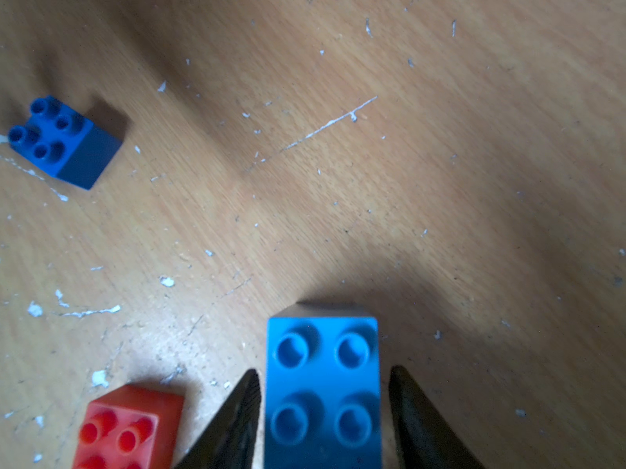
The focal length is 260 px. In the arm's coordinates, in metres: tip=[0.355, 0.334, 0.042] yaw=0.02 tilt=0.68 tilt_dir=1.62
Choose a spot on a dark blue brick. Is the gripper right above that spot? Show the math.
Dark blue brick: at (59, 139)
Going straight down, the gripper lands at: (319, 382)
Error right in the picture ≈ -0.130 m
Error up in the picture ≈ 0.099 m
Picture right, in the arm's axes = (cos(yaw), sin(yaw)) = (cos(0.02), sin(0.02)) = (1.000, 0.020)
Picture up, in the arm's axes = (-sin(yaw), cos(yaw)) = (-0.020, 1.000)
Move = error right · picture right + error up · picture up = -0.130 · (1.000, 0.020) + 0.099 · (-0.020, 1.000) = (-0.132, 0.096) m
New position = tip + move = (0.355, 0.334) + (-0.132, 0.096) = (0.223, 0.430) m
Length of the move = √((-0.132)² + 0.096²) = 0.163 m
Lined up (within 0.02 m)? 0.163 ≥ 0.02, so no
